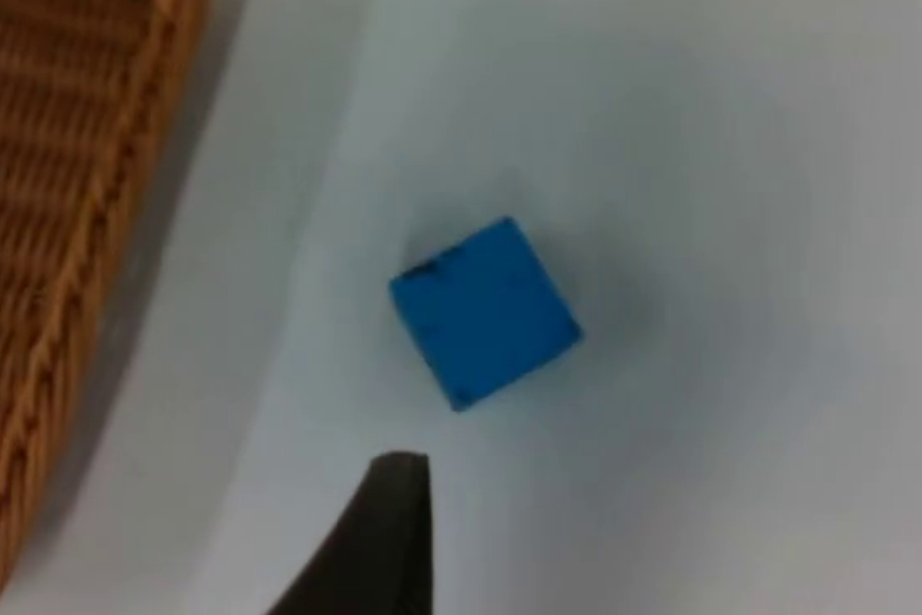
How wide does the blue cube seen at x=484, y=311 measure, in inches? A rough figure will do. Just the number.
2

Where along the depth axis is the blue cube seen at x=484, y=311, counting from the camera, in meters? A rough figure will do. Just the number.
0.34

